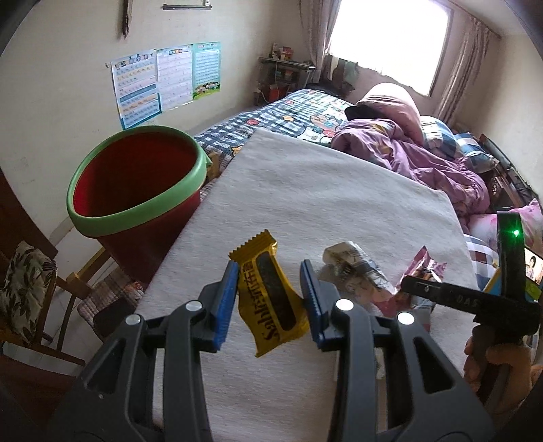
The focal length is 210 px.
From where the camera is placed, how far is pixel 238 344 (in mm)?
175

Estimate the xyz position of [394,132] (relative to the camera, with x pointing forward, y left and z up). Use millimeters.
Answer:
(1148, -832, 553)

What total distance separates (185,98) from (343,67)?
2.004 metres

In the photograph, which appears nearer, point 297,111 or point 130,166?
point 130,166

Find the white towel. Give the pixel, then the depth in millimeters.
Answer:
(322, 190), 343 millimeters

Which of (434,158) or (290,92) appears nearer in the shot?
(434,158)

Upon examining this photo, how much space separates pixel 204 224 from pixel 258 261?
17.1 cm

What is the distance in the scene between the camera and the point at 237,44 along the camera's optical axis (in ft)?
5.615

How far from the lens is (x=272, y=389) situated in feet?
0.484

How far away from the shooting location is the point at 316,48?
203.9 cm

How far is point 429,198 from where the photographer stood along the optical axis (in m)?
0.387

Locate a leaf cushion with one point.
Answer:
(24,289)

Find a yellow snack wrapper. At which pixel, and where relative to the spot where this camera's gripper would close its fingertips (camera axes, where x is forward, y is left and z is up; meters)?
(268, 296), offset (-0.033, 0.001, -0.006)

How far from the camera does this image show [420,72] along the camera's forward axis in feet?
5.373

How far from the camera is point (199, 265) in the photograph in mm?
226

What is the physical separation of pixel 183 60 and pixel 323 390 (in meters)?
2.051

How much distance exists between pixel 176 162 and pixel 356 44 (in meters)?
2.837

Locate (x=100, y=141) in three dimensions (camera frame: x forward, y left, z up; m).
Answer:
(1.058, 1.211, 0.518)

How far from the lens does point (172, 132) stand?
331mm

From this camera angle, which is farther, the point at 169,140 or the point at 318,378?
the point at 169,140

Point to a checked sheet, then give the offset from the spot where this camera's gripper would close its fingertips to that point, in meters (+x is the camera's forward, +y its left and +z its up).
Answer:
[288, 116], offset (1.232, -0.132, 0.729)
